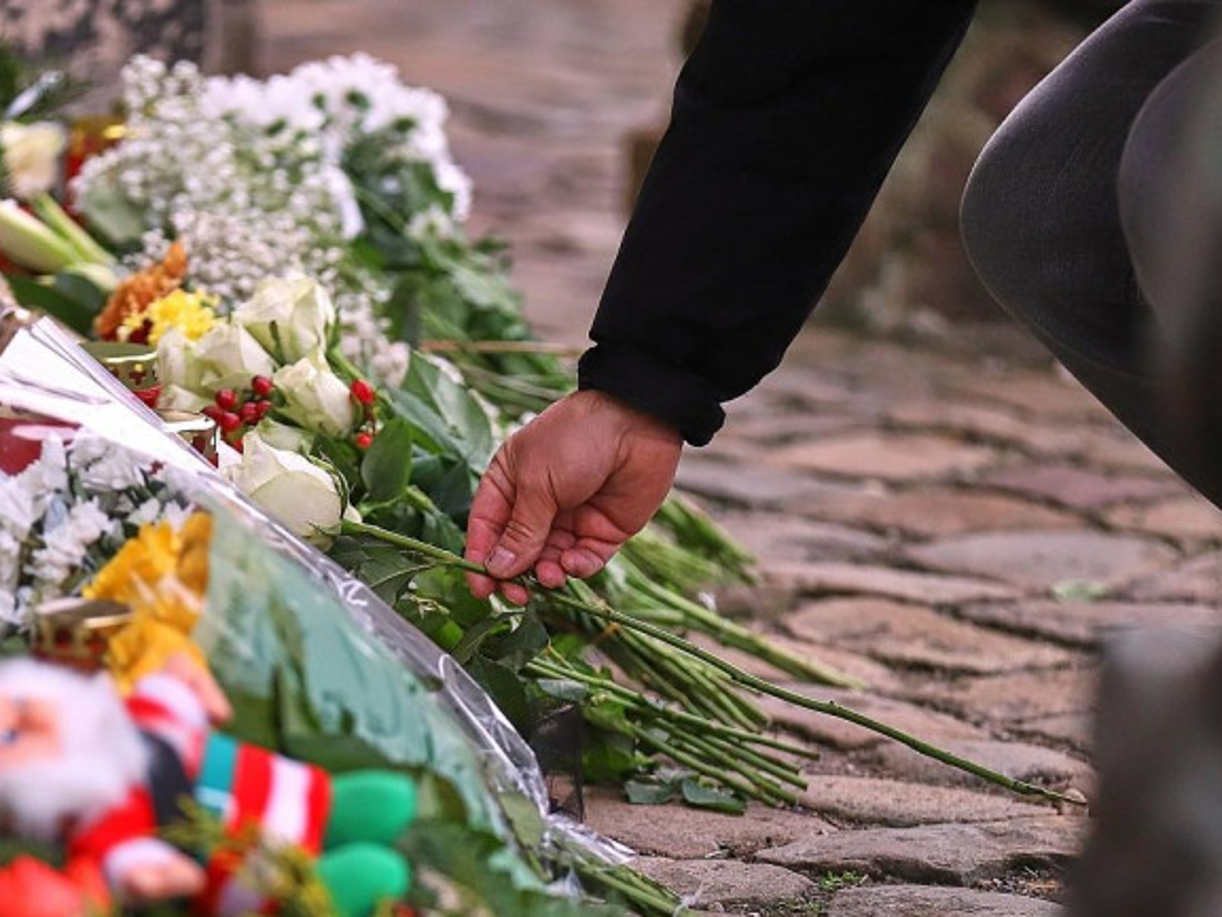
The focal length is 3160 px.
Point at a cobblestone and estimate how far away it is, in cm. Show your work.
Pixel: (939, 850)
Edge pixels: (761, 858), (1079, 841)
Span in pixels = √((1079 − 761)² + (858 − 841)²) = 318 px
True span ≈ 20.7 cm
Distance = focal length × true span ÷ span in pixels = 3160 × 20.7 ÷ 318 = 205.7 cm
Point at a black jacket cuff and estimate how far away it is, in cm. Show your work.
Pixel: (653, 390)
Edge pixels: (583, 356), (721, 422)
Span in pixels = √((721 − 583)² + (422 − 356)²) = 153 px
True span ≈ 9.1 cm
Distance = focal length × true span ÷ span in pixels = 3160 × 9.1 ÷ 153 = 187.9 cm
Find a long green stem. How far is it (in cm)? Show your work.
Pixel: (727, 670)
Edge pixels: (352, 524), (1064, 797)
Span in pixels = √((1064 − 352)² + (797 − 524)²) = 763 px
True span ≈ 46.3 cm
Distance = focal length × true span ÷ span in pixels = 3160 × 46.3 ÷ 763 = 191.8 cm
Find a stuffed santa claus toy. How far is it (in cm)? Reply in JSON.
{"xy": [142, 782], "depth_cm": 146.6}
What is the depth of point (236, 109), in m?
2.743
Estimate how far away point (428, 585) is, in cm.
201.9
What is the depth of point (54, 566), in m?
1.663
